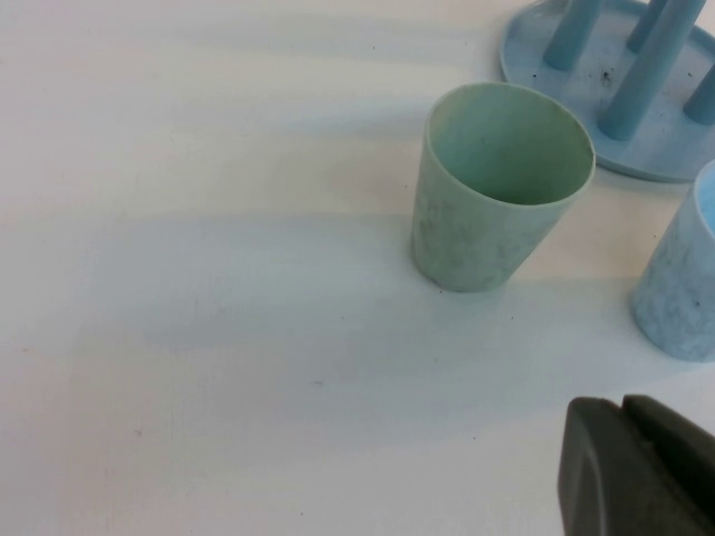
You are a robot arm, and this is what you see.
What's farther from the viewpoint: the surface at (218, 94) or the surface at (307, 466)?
the surface at (218, 94)
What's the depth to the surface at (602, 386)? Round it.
14 inches
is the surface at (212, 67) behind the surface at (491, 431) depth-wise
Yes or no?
yes
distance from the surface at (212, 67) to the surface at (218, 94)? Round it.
1 inch
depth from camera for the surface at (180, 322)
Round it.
13 inches
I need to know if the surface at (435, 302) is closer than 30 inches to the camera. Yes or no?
yes
